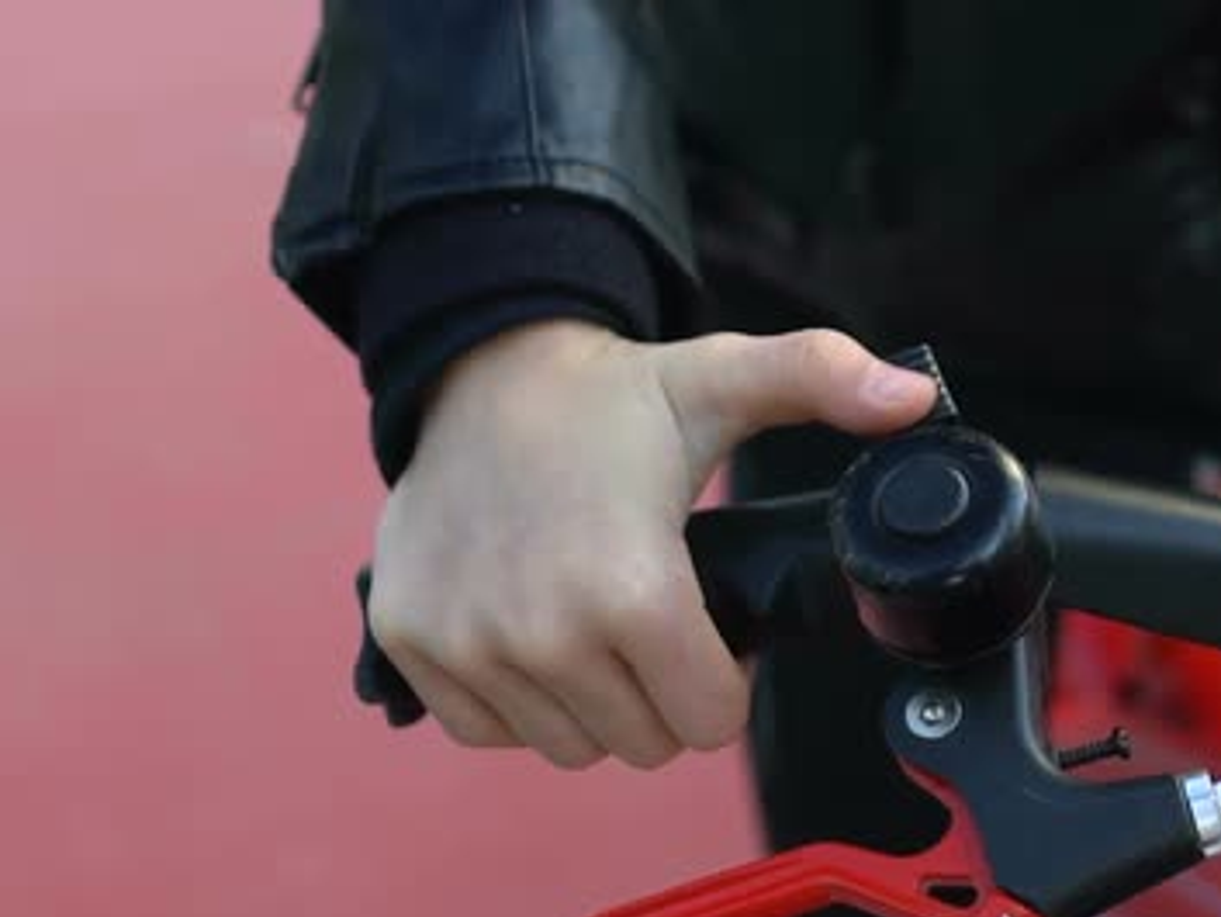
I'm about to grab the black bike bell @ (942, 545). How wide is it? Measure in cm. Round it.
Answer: 4 cm
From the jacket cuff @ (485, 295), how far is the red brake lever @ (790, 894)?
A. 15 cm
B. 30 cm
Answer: A.
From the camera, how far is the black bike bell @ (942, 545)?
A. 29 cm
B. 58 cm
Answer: B.
